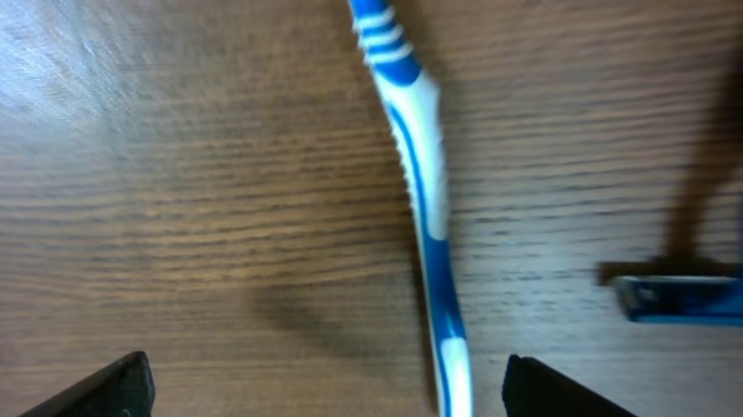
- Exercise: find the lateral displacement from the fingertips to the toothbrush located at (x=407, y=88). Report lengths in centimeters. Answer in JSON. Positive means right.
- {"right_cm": 1.5}
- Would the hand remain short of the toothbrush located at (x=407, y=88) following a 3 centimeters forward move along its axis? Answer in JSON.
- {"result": false}
